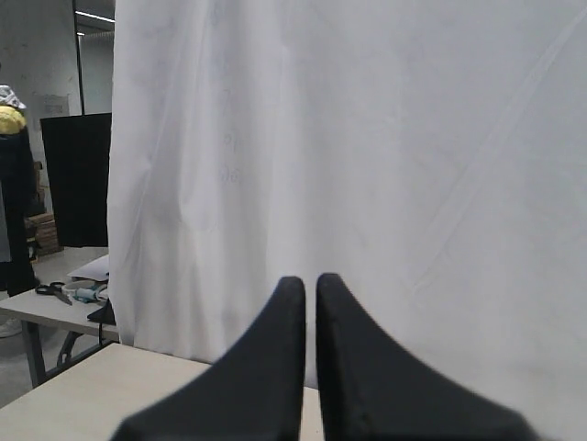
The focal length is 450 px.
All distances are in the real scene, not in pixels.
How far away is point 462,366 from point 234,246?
0.46 metres

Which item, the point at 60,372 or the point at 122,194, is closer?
the point at 122,194

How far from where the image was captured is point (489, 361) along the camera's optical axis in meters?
0.75

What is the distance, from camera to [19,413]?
79.6 centimetres

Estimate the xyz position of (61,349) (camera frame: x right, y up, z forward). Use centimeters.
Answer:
(-71.0, -45.4, 140.7)

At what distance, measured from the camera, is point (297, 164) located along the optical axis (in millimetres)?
811

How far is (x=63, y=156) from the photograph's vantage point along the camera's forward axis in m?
1.28

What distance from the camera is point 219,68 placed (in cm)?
82.7

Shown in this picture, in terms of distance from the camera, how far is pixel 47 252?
408.3cm

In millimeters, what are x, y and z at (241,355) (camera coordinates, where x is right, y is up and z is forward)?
(-9, -26, 77)

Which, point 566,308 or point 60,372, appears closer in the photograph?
point 566,308

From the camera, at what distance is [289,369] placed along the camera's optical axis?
2.84 inches

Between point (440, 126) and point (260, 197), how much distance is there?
1.110ft

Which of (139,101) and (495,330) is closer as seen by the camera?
(495,330)

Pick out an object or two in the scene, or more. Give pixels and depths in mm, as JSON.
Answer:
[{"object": "white curtain", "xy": [367, 138], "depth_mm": 761}]

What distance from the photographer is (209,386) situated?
6.7 cm

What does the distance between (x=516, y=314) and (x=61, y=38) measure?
14.958 feet

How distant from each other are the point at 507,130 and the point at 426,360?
0.41m
